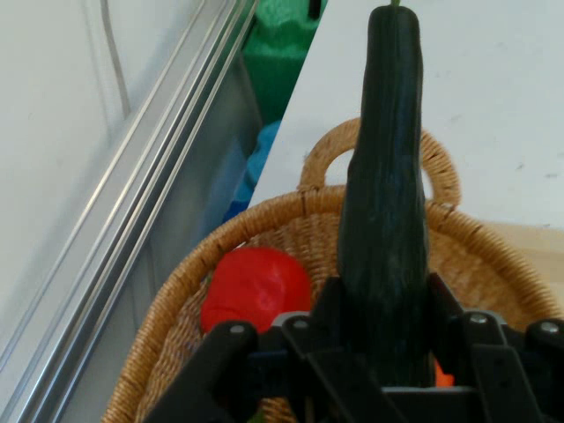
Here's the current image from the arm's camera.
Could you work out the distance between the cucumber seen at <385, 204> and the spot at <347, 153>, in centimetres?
33.8

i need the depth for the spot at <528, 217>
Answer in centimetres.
43.6

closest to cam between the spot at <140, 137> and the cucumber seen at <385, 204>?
cucumber seen at <385, 204>

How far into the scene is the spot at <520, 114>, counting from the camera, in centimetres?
49.1

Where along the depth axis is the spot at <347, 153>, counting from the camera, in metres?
0.500

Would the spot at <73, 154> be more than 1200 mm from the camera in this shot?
no

